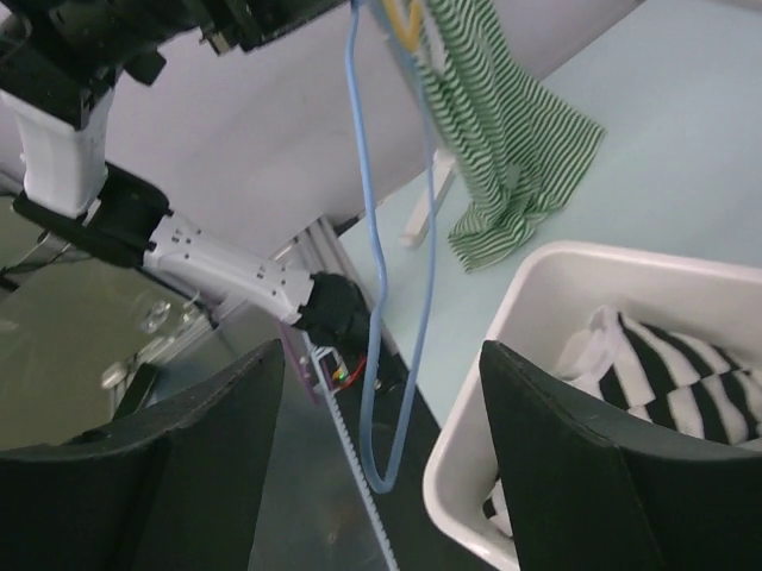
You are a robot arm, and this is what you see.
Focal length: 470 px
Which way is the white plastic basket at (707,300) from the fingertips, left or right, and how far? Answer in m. 0.272 m right
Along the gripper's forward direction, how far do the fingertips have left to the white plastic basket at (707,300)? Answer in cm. 15.5 cm
